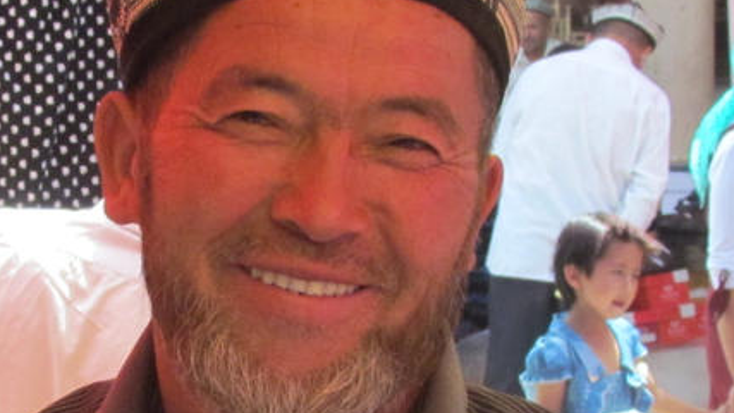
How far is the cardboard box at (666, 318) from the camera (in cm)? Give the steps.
Edge pixels: (633, 320), (707, 320)
Actual size ~ 31.0 cm
Apparent size = 707 - 633 = 74 px
Focal length ~ 1650 px
Depth = focal length * actual size / apparent size = 1650 * 31.0 / 74 = 691.2 cm
